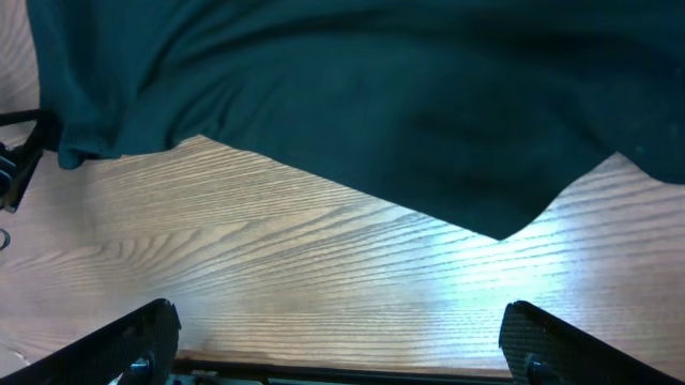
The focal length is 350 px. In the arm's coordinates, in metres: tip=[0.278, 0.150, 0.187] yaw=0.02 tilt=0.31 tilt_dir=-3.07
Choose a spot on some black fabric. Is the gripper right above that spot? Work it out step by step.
Black fabric: pixel (451, 103)
Spot straight below the gripper: (417, 134)
Error right in the image ≈ 0.020 m
Error up in the image ≈ 0.024 m
Image right, in the arm's axes = (cos(yaw), sin(yaw)) = (cos(0.02), sin(0.02)) = (1.000, 0.020)
Image up, in the arm's axes = (-sin(yaw), cos(yaw)) = (-0.020, 1.000)
Move = error right × image right + error up × image up = 0.020 × (1.000, 0.020) + 0.024 × (-0.020, 1.000) = (0.020, 0.024) m
Target = tip + move = (0.278, 0.150) + (0.020, 0.024) = (0.298, 0.174) m
Length of the move = √(0.020² + 0.024²) = 0.031 m
Lined up (within 0.02 m)? 0.031 ≥ 0.02, so no
